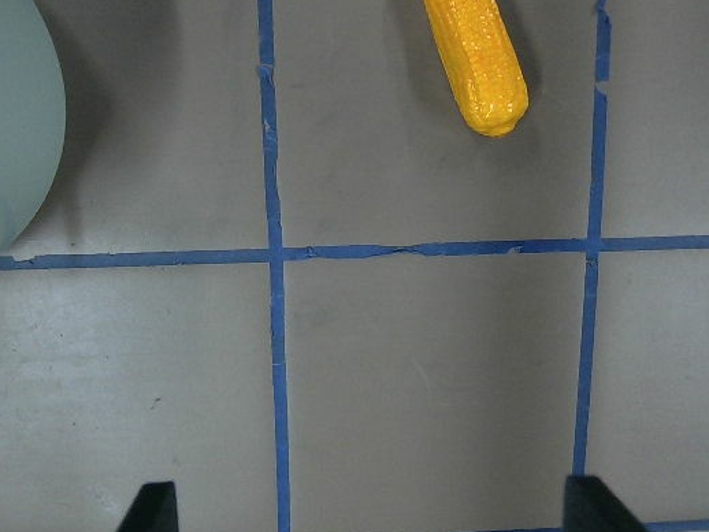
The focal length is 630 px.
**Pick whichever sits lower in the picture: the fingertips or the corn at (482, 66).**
The fingertips

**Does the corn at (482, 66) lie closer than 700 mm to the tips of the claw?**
Yes

